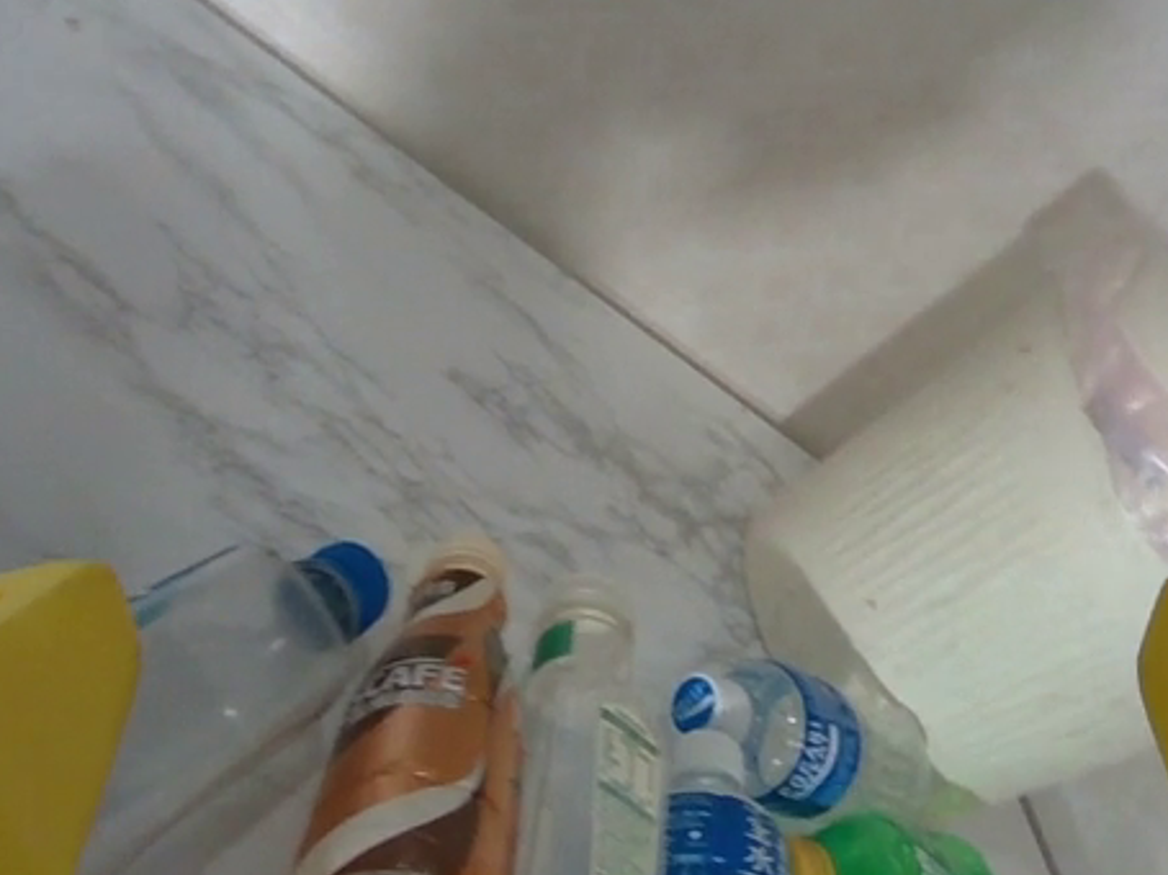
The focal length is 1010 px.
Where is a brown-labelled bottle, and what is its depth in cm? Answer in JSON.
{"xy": [410, 840], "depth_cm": 25.2}
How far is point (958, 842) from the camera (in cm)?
48.7
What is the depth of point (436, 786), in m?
0.269
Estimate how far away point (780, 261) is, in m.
0.723
